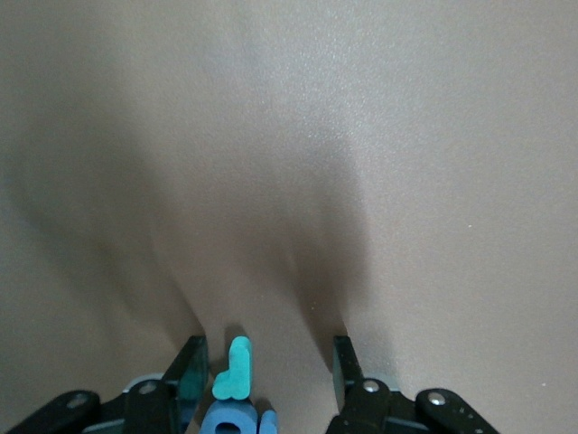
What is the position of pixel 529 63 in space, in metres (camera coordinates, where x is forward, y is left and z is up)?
(0.136, -0.093, 0.062)

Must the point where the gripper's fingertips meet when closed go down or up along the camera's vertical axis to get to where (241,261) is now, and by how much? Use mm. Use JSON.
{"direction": "up", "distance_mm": 45}

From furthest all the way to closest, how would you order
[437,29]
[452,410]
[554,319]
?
[554,319] → [437,29] → [452,410]

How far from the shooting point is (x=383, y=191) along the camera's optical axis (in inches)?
5.69

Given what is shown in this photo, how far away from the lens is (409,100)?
138mm

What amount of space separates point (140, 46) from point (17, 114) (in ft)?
0.187

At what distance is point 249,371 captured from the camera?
149 millimetres

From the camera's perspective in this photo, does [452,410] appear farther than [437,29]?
No

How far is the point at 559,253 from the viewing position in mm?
149

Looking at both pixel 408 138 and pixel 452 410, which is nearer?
pixel 452 410

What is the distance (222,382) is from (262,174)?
0.091 m

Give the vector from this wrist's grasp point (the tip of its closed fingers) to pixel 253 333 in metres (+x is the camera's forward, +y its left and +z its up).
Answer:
(-0.009, 0.007, 0.012)

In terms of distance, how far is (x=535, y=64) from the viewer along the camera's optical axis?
0.446ft

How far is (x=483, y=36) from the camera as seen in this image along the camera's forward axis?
134mm

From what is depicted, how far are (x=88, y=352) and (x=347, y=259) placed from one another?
0.404 feet

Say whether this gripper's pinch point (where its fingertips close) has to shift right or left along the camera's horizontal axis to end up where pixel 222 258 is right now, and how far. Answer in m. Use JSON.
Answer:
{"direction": "left", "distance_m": 0.019}

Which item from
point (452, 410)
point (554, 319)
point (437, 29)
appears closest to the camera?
point (452, 410)

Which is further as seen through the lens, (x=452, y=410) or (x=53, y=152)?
(x=53, y=152)

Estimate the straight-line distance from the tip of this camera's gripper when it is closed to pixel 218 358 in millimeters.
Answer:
24

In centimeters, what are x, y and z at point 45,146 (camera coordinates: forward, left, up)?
(14.1, 10.0, 3.0)

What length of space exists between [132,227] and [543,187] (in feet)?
0.566

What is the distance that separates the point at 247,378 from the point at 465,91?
148 millimetres

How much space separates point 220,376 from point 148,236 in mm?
69

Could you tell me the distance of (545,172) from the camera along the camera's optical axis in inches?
5.63

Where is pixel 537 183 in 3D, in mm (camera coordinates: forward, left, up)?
(144, -102, 15)

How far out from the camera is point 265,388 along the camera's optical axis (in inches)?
6.30

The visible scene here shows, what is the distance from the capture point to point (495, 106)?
0.139m
